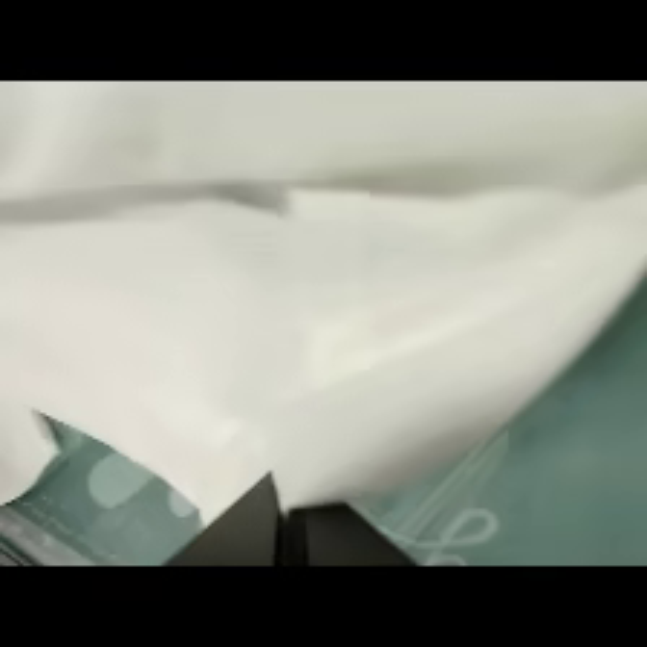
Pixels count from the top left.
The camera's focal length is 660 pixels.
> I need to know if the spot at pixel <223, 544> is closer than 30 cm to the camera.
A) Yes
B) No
A
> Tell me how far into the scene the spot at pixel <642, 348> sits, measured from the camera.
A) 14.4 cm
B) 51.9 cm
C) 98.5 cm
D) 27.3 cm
A
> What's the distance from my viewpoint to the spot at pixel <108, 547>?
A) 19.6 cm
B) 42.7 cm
B
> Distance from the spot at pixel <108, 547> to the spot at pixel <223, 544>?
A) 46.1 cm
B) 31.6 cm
B
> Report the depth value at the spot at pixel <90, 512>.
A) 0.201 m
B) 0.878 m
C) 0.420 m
C
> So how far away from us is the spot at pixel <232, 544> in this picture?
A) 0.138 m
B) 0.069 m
A
